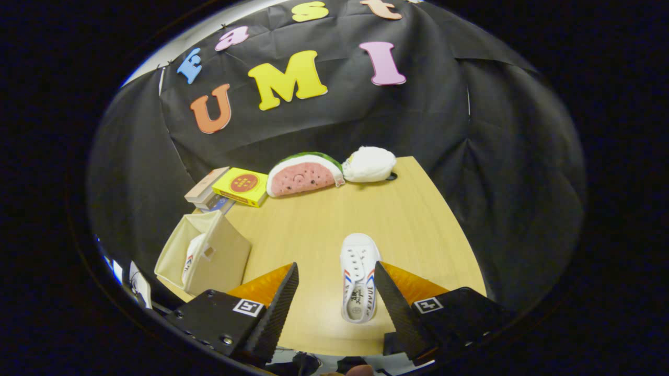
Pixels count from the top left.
If this image were projected onto a thin translucent screen, which side of the yellow book would the white plush located at (368, 166) seem to be on, right or left, to someone standing behind the screen? -> left
A tray lid slides in from the camera's right side. Which is hidden first: the white plush located at (368, 166) or the yellow book? -> the white plush
Where would the box located at (200, 195) land, top or bottom, once the image is given a quarter-turn clockwise? -> top
